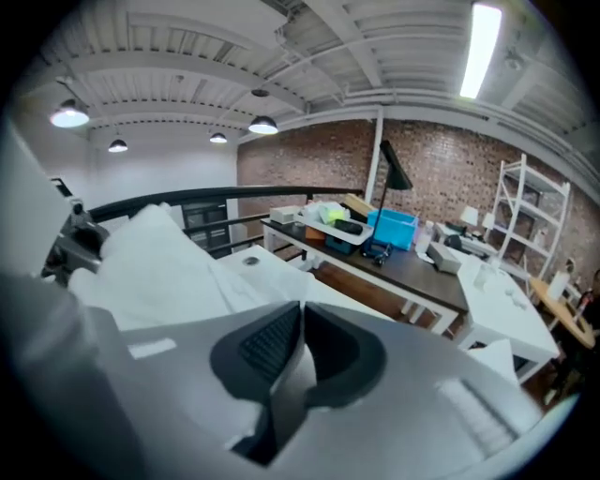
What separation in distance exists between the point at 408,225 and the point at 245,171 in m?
6.016

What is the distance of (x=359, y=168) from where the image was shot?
247.8 cm

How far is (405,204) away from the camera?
6.795 feet

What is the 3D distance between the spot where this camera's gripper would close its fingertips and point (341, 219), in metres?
0.608

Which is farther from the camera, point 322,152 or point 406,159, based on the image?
point 322,152

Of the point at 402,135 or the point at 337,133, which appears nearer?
the point at 402,135

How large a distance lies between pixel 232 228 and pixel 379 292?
257.30 inches

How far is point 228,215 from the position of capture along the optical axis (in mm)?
6164

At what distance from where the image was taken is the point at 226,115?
309.9 cm

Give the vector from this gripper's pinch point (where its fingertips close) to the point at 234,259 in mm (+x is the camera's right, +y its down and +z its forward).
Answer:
(-247, 45, 393)

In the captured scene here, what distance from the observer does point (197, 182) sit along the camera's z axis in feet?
14.855

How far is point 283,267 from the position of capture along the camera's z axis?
0.487 meters

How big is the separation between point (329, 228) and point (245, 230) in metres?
6.007

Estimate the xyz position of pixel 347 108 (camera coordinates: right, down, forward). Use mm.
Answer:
(876, -2419, 2128)

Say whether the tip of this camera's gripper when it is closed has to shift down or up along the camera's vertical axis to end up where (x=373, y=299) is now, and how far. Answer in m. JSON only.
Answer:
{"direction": "down", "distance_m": 0.657}

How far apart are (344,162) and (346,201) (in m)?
2.092

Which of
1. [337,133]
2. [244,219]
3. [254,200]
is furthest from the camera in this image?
[254,200]

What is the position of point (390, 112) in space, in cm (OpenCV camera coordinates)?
(156.0, -212.4, 178.4)

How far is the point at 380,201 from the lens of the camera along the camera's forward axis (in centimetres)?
235.8

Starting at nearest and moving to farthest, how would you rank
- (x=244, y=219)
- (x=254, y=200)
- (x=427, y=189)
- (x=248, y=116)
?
(x=244, y=219) → (x=427, y=189) → (x=248, y=116) → (x=254, y=200)

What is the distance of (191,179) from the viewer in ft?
14.151

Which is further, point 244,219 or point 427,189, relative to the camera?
point 427,189

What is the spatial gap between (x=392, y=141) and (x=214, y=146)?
19.338 feet

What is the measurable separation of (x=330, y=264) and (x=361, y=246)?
1.258 meters

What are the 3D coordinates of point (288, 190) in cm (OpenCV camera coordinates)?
(-11.8, -36.7, 118.7)

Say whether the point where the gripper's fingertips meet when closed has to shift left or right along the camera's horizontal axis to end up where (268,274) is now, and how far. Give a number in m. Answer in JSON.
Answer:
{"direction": "left", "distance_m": 0.103}

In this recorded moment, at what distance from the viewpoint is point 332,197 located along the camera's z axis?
2.997m
